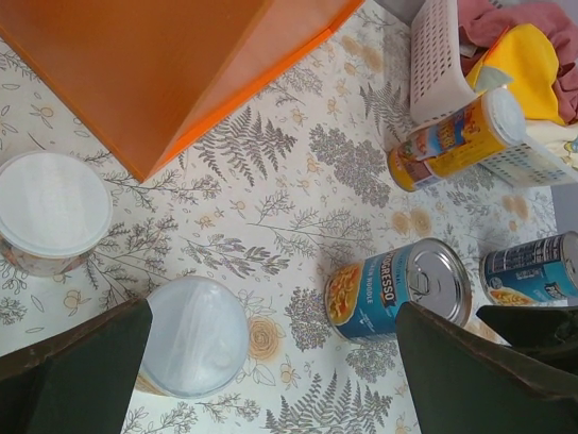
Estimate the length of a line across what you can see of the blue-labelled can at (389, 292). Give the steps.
Actual span ≈ 13.4 cm
Opposite edges: (325, 305), (467, 277)
Apparent span = √((467 - 325)² + (305 - 277)²) = 145 px
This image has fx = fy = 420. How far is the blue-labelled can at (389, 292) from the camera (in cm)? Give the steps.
Depth = focal length × actual span / apparent span = 420 × 13.4 / 145 = 38.8 cm
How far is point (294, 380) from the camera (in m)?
0.384
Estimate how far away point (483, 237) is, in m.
0.613
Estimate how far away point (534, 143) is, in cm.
53.9
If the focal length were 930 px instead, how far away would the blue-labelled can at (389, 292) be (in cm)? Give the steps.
Depth = focal length × actual span / apparent span = 930 × 13.4 / 145 = 85.9 cm
